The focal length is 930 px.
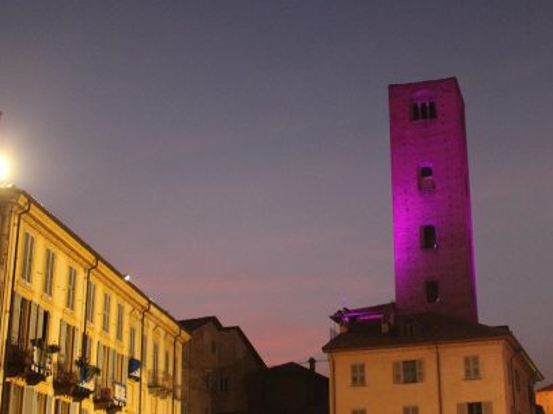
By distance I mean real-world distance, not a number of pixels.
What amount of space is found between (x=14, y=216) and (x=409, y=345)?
3734 centimetres

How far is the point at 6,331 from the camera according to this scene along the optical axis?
3532cm

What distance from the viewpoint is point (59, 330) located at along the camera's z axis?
41016mm

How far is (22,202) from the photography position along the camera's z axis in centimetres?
3697

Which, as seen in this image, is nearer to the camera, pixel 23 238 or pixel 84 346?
pixel 23 238

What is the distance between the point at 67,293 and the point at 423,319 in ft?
117

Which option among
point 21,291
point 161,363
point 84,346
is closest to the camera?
point 21,291

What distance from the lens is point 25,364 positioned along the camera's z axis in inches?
1399

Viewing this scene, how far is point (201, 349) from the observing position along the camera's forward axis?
2867 inches

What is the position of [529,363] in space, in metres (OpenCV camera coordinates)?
(21.52, 13.31, 78.35)

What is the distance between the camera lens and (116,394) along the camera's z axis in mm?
46371

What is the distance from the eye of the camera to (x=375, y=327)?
72.2 m

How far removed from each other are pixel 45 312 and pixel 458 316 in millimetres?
45946

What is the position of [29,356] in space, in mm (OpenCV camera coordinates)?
(-9438, 5710, 35823)

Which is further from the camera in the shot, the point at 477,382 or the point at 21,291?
the point at 477,382

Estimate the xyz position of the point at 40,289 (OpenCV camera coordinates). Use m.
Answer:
(-9.84, 3.45, 39.06)

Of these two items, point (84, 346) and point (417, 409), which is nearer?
point (84, 346)

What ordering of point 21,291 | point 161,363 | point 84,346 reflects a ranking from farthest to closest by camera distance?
point 161,363
point 84,346
point 21,291

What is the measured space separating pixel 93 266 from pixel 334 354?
27.4 meters

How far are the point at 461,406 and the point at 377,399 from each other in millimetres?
6043

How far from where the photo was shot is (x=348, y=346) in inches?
2686

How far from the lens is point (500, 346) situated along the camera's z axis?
64.9 m

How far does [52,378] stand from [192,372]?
98.3 feet
